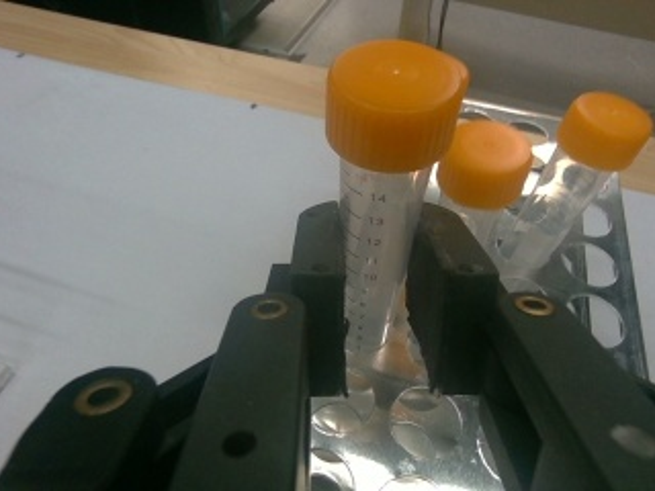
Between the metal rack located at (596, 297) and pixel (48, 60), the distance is 410 millimeters.
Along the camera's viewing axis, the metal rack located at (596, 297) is 142 millimeters out.
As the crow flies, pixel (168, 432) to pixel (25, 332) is 187 millimeters.
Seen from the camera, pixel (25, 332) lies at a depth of 211 millimeters.
